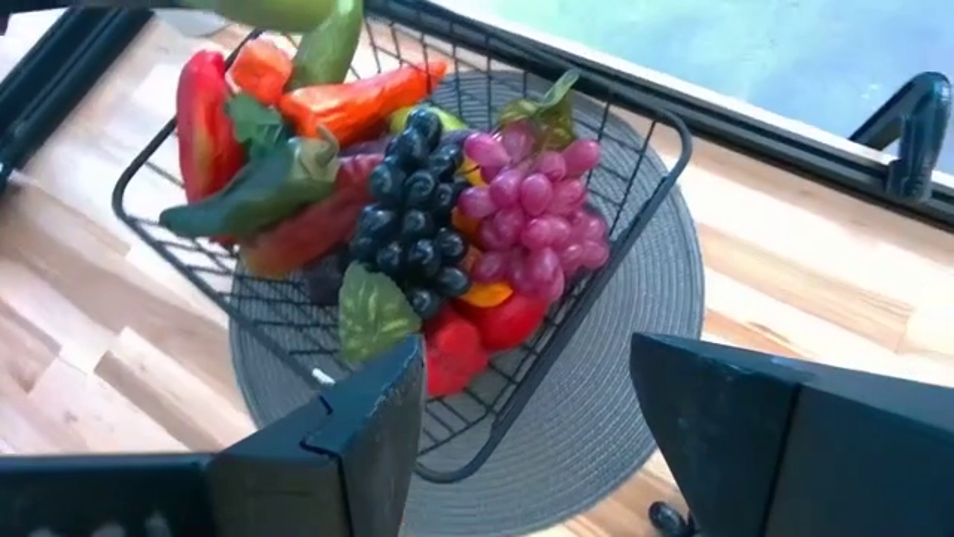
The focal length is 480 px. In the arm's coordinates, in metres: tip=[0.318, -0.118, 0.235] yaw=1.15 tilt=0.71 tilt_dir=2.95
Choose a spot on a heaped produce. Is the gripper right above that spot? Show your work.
Heaped produce: at (403, 209)
Spot straight below the gripper: (570, 410)
Error right in the picture ≈ -0.076 m
Error up in the picture ≈ 0.095 m
Picture right, in the arm's axes = (cos(yaw), sin(yaw)) = (cos(1.15), sin(1.15)) = (0.408, 0.913)
Picture up, in the arm's axes = (-sin(yaw), cos(yaw)) = (-0.913, 0.408)
Move = error right × picture right + error up × picture up = -0.076 × (0.408, 0.913) + 0.095 × (-0.913, 0.408) = (-0.118, -0.031) m
New position = tip + move = (0.318, -0.118) + (-0.118, -0.031) = (0.200, -0.149) m
Length of the move = √((-0.118)² + (-0.031)²) = 0.122 m
Lined up (within 0.02 m)? 0.122 ≥ 0.02, so no
